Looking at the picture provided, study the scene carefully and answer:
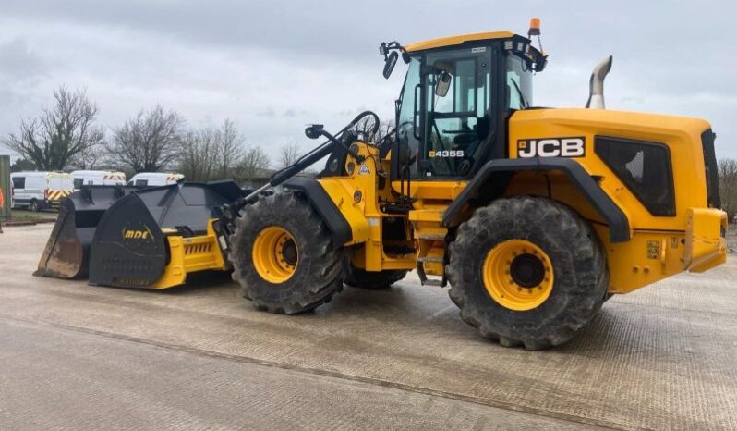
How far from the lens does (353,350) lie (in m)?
5.32

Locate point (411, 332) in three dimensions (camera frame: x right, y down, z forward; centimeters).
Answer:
(41, 112, 594)

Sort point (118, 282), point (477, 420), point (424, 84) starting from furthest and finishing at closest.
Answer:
point (118, 282)
point (424, 84)
point (477, 420)

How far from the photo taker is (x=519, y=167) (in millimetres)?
5270

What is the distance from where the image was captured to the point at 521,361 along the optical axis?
4.97m

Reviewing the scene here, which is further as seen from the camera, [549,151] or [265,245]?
[265,245]

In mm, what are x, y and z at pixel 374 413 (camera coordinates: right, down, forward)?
(38, 1258, 3924)

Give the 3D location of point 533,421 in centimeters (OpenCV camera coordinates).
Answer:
(101, 126, 380)

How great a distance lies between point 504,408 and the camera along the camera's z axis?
399 centimetres

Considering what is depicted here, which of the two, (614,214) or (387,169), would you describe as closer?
(614,214)

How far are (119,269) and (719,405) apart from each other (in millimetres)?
6684

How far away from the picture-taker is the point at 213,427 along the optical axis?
3717 millimetres

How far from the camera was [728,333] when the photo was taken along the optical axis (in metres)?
5.98

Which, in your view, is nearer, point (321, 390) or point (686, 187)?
point (321, 390)

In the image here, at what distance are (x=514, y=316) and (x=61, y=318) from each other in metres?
4.55

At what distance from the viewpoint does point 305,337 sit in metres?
5.75

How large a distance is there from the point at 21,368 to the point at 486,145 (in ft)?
14.2

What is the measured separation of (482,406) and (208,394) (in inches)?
73.2

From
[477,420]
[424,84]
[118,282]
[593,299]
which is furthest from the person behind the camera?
[118,282]

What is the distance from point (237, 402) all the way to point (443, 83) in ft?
11.8

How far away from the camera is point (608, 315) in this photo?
6.72 meters

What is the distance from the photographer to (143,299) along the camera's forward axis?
7457mm

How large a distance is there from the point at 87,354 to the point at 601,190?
4.46m
